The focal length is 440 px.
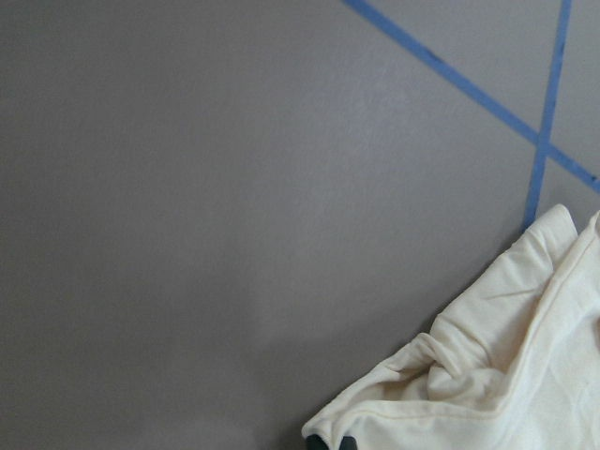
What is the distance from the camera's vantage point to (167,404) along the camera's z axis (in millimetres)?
164

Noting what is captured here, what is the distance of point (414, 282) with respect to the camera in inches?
8.72

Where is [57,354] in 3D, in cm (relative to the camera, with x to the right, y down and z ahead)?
(-8.4, 4.4, 15.1)

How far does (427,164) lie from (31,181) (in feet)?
0.611

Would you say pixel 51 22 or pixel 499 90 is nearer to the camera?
pixel 51 22

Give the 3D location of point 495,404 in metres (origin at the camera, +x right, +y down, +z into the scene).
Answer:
(0.087, 0.079, 0.193)

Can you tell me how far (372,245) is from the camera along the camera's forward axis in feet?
0.704

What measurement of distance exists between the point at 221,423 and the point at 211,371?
0.020 metres

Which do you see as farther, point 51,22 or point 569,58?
point 569,58

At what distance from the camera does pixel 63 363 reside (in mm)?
152

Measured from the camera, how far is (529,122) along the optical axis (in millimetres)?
278

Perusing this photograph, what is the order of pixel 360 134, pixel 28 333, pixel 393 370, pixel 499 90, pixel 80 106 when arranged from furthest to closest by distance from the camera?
pixel 499 90 > pixel 360 134 > pixel 393 370 > pixel 80 106 > pixel 28 333

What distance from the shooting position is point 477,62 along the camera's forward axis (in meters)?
0.266

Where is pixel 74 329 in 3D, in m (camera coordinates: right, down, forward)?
(-0.080, 0.036, 0.155)

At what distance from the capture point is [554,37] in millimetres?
302

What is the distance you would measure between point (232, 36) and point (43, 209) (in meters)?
0.112

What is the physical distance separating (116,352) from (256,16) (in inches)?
6.34

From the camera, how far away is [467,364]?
20.4 centimetres

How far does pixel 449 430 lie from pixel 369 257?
3.27 inches

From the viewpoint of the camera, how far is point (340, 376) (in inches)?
7.71

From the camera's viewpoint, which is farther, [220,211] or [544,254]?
[544,254]

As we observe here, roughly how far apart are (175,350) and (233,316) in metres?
0.026

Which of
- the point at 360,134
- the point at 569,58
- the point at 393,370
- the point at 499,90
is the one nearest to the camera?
the point at 393,370
